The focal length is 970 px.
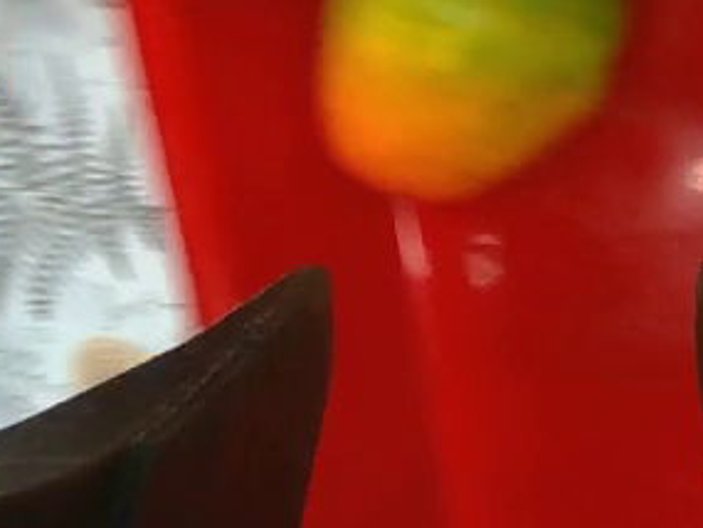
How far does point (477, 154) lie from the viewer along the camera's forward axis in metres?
0.210

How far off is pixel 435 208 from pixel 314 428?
0.135m

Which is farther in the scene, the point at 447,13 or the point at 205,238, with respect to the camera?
the point at 205,238

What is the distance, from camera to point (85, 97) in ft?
1.068

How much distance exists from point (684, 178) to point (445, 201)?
0.222 ft

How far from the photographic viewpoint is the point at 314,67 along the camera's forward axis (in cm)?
24.4

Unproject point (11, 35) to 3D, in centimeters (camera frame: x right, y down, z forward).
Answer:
(-10.9, -7.5, 33.0)

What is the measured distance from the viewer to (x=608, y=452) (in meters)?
0.278

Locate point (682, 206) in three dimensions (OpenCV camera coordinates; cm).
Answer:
(8.5, -1.5, 24.1)

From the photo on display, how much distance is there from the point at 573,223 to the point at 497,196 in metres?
0.023

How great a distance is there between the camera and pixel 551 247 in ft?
0.861

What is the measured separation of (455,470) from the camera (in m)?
0.305

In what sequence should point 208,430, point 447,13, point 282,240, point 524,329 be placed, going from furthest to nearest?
point 524,329 → point 282,240 → point 447,13 → point 208,430

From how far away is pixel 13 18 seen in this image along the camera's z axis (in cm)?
32.7

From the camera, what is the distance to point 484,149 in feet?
0.684

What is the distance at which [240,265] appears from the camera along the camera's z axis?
0.737 ft

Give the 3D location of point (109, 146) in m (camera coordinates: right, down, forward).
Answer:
(-0.077, -0.039, 0.328)

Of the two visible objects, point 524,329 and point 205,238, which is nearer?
point 205,238

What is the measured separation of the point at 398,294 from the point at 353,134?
0.075 m

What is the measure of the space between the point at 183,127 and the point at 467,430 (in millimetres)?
136

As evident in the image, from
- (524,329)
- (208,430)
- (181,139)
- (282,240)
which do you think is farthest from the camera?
(524,329)

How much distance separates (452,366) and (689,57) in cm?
11.6

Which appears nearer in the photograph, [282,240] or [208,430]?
[208,430]
